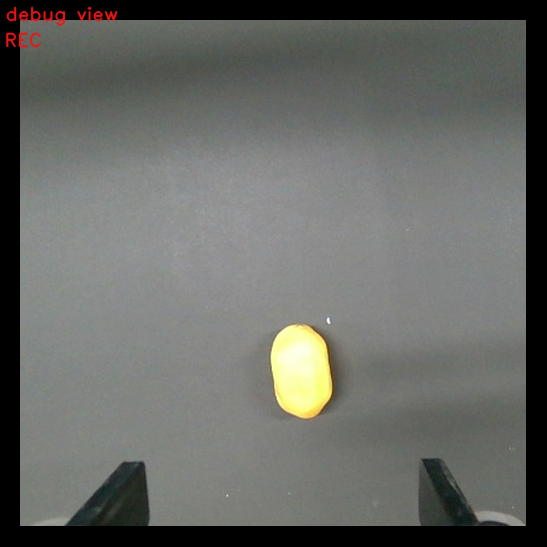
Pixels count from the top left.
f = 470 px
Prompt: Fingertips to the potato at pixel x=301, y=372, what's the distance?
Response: 0.277 m

